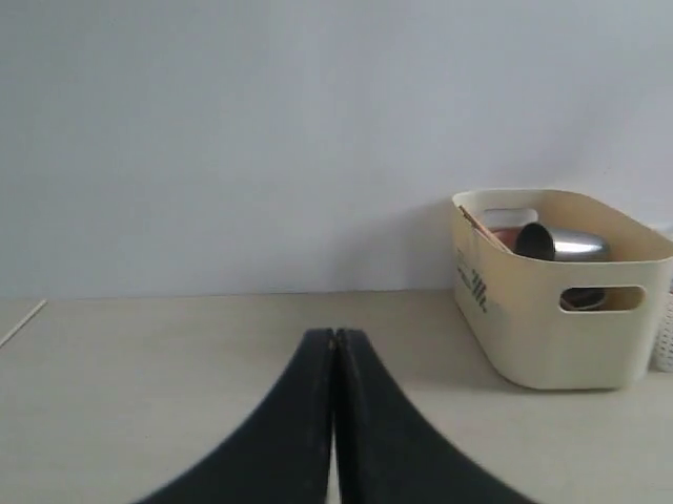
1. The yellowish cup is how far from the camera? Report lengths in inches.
This photo doesn't show any yellowish cup.
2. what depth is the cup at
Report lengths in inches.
21.8 inches.
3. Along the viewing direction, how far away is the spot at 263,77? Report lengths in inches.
24.2 inches.
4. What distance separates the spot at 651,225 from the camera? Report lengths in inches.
28.1 inches.
